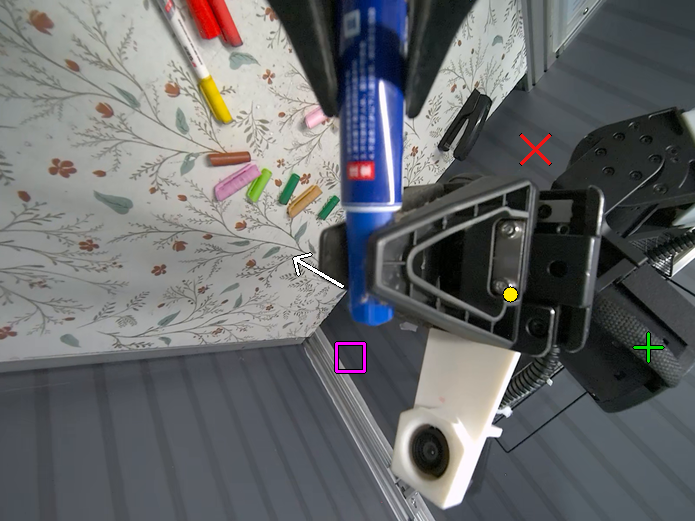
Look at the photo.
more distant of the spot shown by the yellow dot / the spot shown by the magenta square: the spot shown by the magenta square
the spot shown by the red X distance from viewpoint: 55.8 cm
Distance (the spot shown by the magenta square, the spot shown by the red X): 59.4 cm
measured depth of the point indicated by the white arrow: 51.2 cm
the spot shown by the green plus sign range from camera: 14.3 cm
